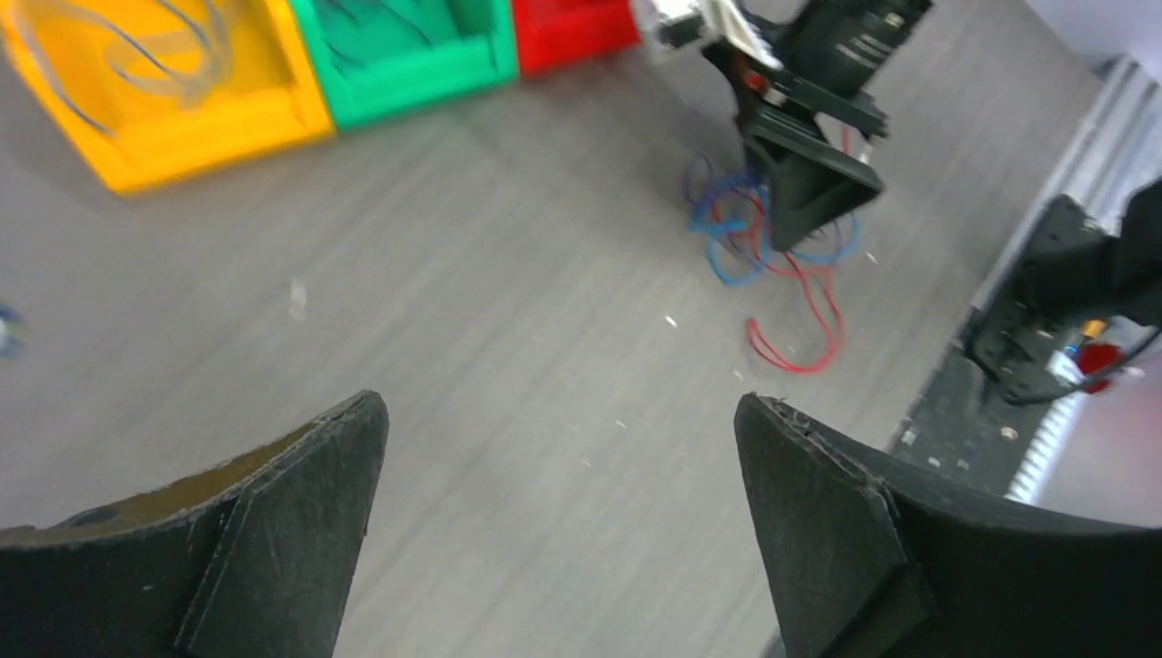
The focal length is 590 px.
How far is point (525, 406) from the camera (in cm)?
37.9
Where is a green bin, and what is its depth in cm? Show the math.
Position in the image: (437, 58)
Opposite edges: (314, 65), (517, 65)
Apparent size = 517 - 314 = 203 px
Actual size ≈ 12.1 cm
Distance = focal length × actual size / apparent size = 590 × 12.1 / 203 = 35.2 cm
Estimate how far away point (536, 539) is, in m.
0.366
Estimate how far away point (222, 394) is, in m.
0.334
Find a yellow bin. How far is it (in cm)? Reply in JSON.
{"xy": [171, 81], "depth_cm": 35.4}
